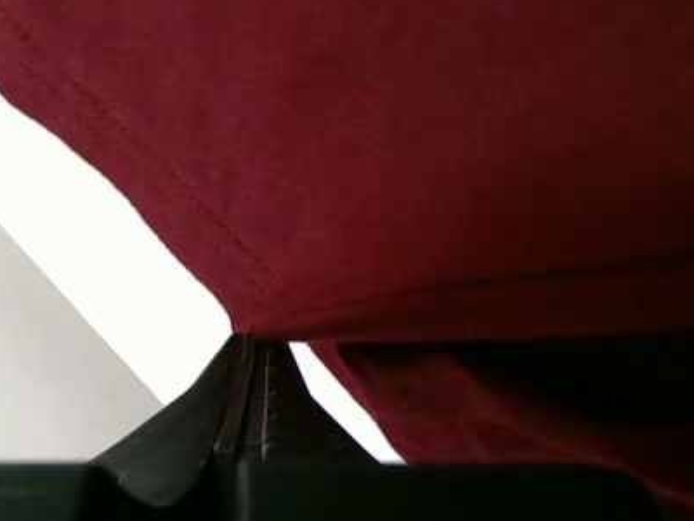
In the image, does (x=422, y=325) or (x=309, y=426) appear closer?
(x=309, y=426)

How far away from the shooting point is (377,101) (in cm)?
10.1

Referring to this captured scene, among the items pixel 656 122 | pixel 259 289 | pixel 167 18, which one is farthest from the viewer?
pixel 259 289

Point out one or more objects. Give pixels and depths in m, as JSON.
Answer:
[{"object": "hem", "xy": [143, 184], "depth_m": 0.132}]

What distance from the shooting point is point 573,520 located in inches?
1.32

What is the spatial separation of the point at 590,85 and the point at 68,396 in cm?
31.8

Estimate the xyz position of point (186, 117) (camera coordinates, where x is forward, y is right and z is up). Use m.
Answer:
(0.118, -0.028, 0.025)

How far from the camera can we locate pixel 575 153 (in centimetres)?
9.2

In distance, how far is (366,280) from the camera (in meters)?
0.123

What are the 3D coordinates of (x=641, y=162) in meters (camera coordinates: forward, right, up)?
(0.088, 0.036, 0.012)

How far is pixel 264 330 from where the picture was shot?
14.4 centimetres

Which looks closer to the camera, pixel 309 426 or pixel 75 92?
pixel 309 426

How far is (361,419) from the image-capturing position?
18.6 cm

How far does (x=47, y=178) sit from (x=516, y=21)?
17.0 centimetres

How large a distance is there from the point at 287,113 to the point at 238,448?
0.053m

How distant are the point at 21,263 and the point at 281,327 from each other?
0.206m

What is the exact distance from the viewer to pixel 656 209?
9.0 centimetres

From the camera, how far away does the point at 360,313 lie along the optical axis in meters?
0.126
